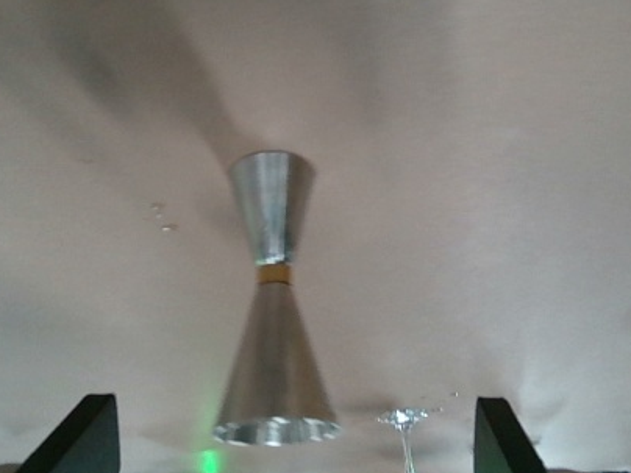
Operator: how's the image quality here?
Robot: Soft and a bit grainy, dim lighting
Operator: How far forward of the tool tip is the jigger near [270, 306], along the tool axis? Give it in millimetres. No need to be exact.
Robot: 84 mm.
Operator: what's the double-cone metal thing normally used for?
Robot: Measuring liquid for drinks
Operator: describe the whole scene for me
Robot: A silver double-ended metal cup with a gold-coloured band at its narrow middle is on a pale surface. Lower right there's a shiny, clear-looking object with a thin stem, and a green glow shows at the bottom. Dark gripper fingers poke in at both lower corners.
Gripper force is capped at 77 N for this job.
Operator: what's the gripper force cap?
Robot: 77 N
